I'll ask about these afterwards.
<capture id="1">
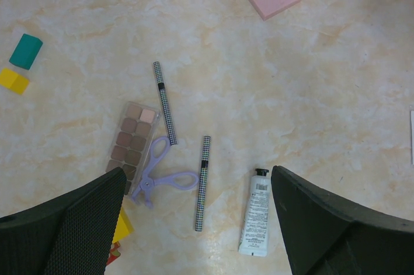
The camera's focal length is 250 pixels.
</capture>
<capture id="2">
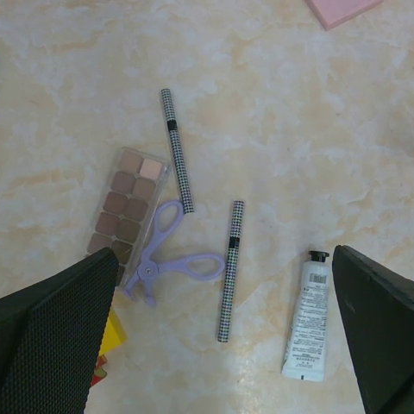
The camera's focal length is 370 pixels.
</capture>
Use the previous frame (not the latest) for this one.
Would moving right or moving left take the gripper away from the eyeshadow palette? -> Right
